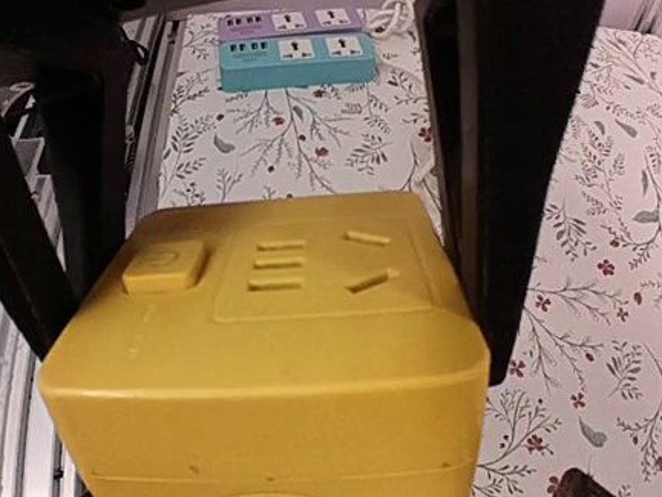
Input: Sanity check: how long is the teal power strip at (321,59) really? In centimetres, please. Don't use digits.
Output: Fifteen centimetres.
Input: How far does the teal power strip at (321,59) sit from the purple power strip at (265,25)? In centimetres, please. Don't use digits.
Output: Nine centimetres.
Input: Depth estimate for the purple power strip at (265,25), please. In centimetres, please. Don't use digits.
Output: Fifty-three centimetres.
